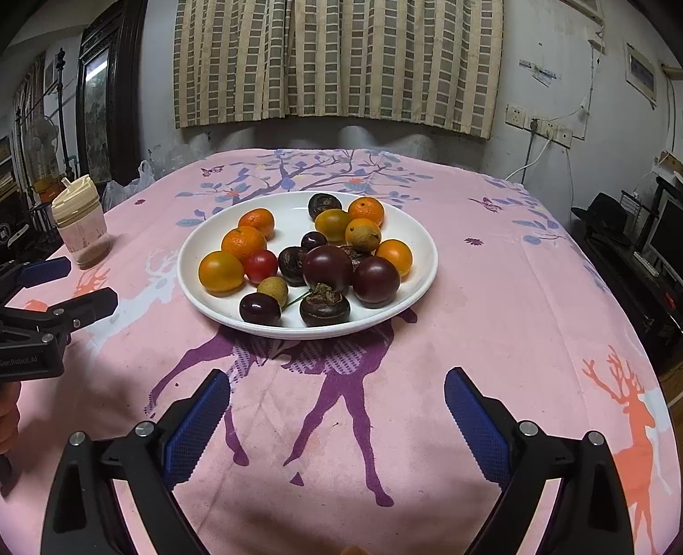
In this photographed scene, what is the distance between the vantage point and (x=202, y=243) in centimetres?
27.3

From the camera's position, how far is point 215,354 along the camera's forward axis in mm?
186

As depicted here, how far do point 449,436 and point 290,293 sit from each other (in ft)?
0.562

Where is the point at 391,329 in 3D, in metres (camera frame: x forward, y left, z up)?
(0.218, -0.041, -0.041)

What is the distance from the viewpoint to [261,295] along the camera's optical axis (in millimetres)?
191

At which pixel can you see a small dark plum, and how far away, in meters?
(260, 308), 0.184 meters

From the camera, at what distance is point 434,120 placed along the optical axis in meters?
0.813

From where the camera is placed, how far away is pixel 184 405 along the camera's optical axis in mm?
75

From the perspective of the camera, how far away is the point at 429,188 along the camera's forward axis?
0.513 meters

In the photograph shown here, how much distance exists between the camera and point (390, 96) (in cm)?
86.5

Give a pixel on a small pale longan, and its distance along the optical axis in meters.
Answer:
[272,290], 0.209 meters

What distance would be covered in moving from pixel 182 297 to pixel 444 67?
1.010 m

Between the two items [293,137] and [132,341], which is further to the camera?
[293,137]

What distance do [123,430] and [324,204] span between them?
1.054 ft

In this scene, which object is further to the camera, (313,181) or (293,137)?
(293,137)

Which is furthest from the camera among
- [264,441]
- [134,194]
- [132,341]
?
[134,194]

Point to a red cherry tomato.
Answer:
[261,266]

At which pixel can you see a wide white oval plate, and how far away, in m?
(408, 231), 0.305 m

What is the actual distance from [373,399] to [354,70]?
1140 millimetres

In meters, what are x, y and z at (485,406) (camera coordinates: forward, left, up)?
(0.076, -0.049, -0.043)

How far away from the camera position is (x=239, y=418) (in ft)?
0.491
